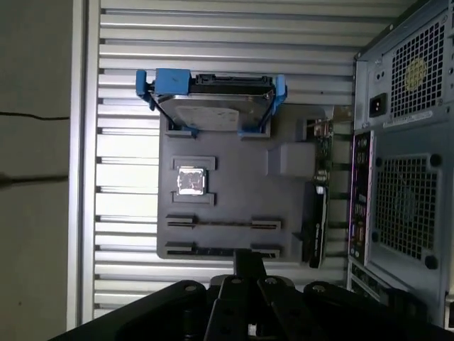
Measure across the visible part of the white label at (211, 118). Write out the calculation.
Actual size ≈ 5.9 cm
Endpoints: (180, 117), (238, 120)
Size in the image = √((238 - 180)² + (120 - 117)²) = 58 px
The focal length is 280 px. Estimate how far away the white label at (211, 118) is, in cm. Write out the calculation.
Depth = focal length · actual size / size in the image = 280 · 5.9 / 58 = 28.5 cm
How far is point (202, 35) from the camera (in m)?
0.371
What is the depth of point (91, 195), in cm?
37.4
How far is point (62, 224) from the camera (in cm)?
116.8
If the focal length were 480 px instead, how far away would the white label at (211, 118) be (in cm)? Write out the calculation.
Depth = focal length · actual size / size in the image = 480 · 5.9 / 58 = 48.8 cm
